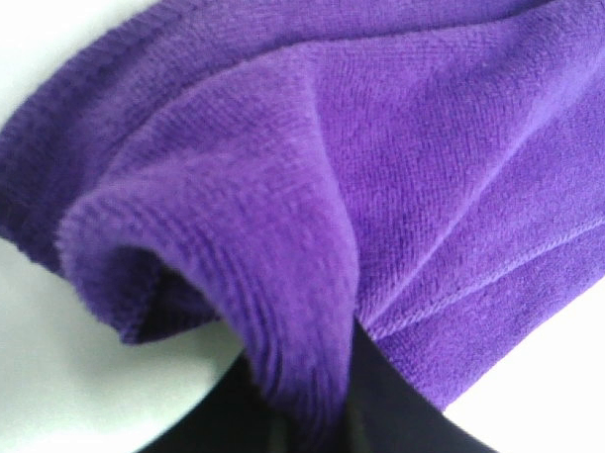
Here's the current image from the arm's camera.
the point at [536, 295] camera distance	17.2 cm
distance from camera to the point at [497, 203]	15.4 cm
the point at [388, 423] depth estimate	7.0 cm
